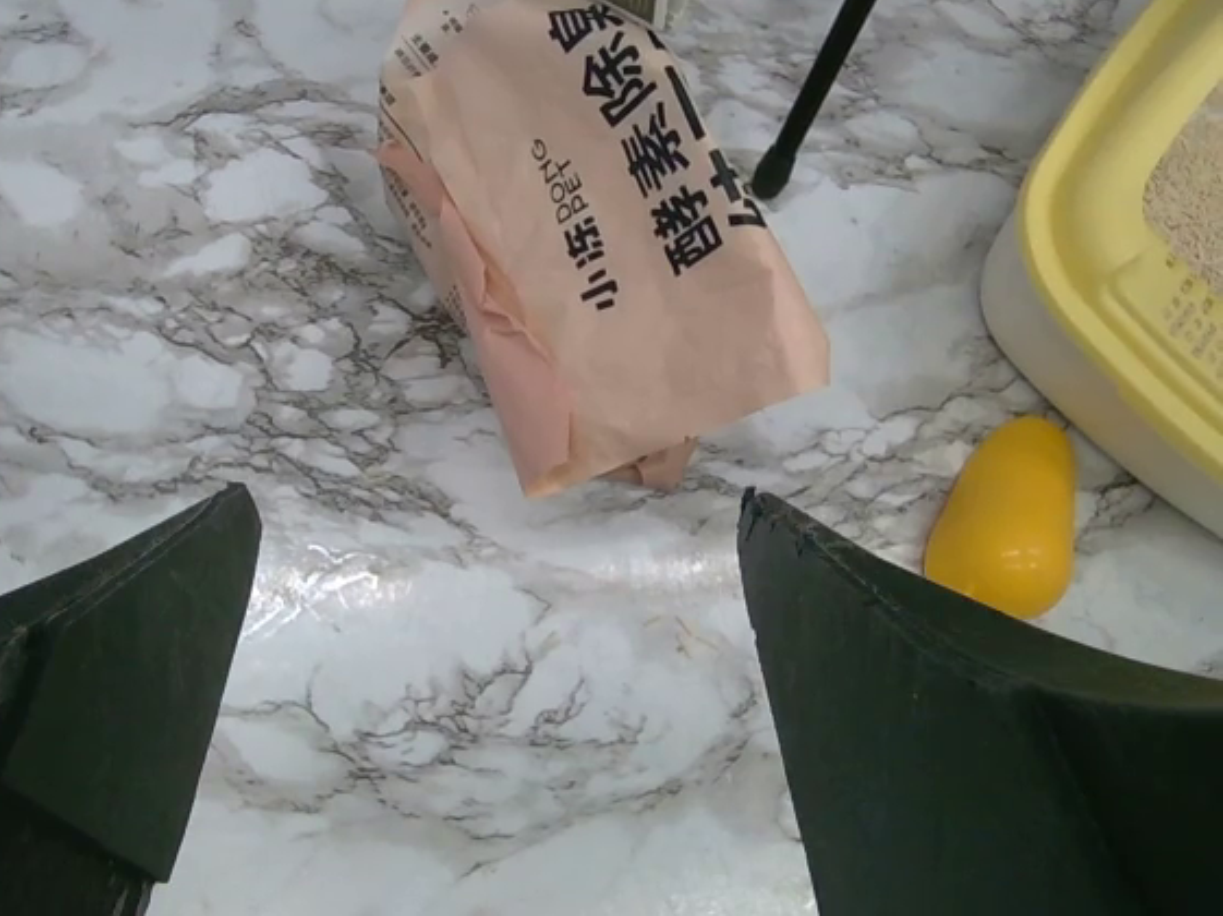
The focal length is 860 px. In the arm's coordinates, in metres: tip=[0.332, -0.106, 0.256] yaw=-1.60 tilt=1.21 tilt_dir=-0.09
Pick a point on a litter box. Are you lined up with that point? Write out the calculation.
Litter box: at (1088, 304)
Where the gripper would land if it went straight down: (429, 621)
Error right in the image ≈ 0.278 m
Error up in the image ≈ 0.131 m
Image right, in the arm's axes = (cos(yaw), sin(yaw)) = (cos(-1.60), sin(-1.60)) = (-0.029, -1.000)
Image up, in the arm's axes = (-sin(yaw), cos(yaw)) = (1.000, -0.029)
Move = error right * image right + error up * image up = 0.278 * (-0.029, -1.000) + 0.131 * (1.000, -0.029) = (0.123, -0.282) m
Target = tip + move = (0.332, -0.106) + (0.123, -0.282) = (0.455, -0.388) m
Distance to move = sqrt(0.123^2 + (-0.282)^2) = 0.308 m
Lined up (within 0.02 m)? 0.308 >= 0.02, so no
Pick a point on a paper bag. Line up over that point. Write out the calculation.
Paper bag: at (609, 267)
Where the gripper would land if it went straight down: (429, 621)
Error right in the image ≈ 0.049 m
Error up in the image ≈ 0.103 m
Image right, in the arm's axes = (cos(yaw), sin(yaw)) = (cos(-1.60), sin(-1.60)) = (-0.029, -1.000)
Image up, in the arm's axes = (-sin(yaw), cos(yaw)) = (1.000, -0.029)
Move = error right * image right + error up * image up = 0.049 * (-0.029, -1.000) + 0.103 * (1.000, -0.029) = (0.102, -0.052) m
Target = tip + move = (0.332, -0.106) + (0.102, -0.052) = (0.434, -0.158) m
Distance to move = sqrt(0.102^2 + (-0.052)^2) = 0.114 m
Lined up to begin with (within 0.02 m)? 0.114 >= 0.02, so no
